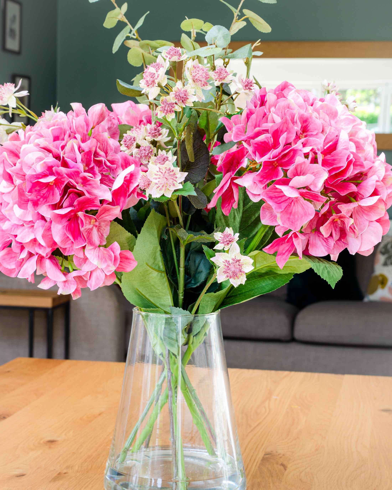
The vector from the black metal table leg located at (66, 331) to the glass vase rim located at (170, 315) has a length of 194 cm.
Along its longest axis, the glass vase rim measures 14 cm.
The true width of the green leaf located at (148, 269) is 7 cm.
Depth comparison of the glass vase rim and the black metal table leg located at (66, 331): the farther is the black metal table leg.
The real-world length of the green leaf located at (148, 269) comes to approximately 16 cm.
